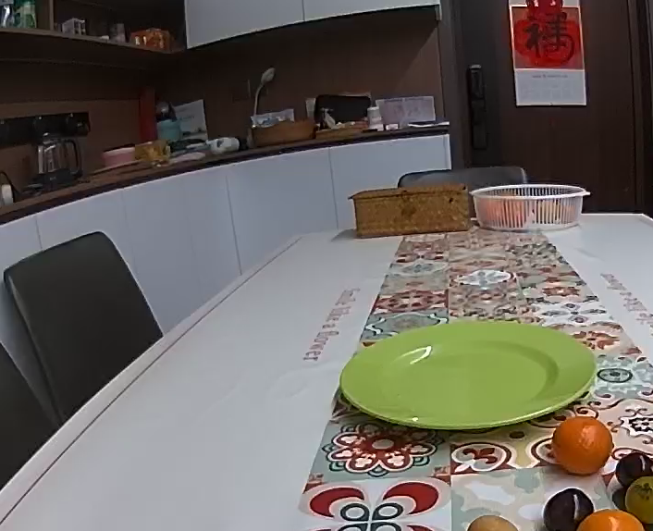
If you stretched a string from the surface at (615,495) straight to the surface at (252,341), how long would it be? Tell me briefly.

Looks like 485 mm.

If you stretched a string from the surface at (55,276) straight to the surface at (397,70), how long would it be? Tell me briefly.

Looks like 1702 mm.

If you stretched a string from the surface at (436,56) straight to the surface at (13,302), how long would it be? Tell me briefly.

Looks like 1908 mm.

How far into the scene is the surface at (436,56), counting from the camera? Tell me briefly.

Estimated at 2308 mm.

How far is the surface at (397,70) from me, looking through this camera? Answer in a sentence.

It's roughly 2351 mm from the lens.

